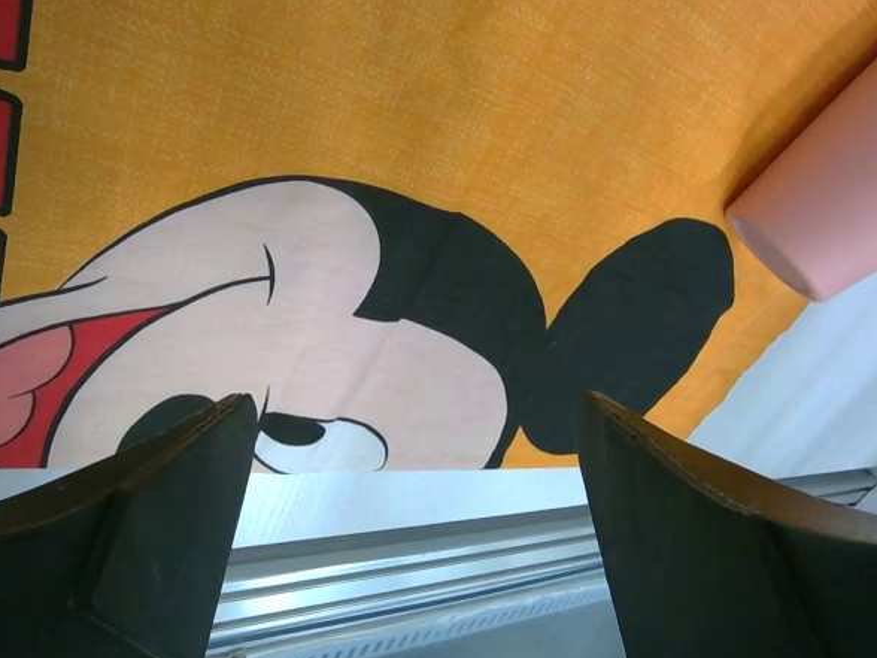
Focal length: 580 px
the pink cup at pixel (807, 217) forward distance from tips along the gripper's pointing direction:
11.6 cm
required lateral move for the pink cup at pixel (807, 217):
Right
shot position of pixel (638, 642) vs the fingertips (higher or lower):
Lower
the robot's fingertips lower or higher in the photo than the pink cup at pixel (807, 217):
Lower
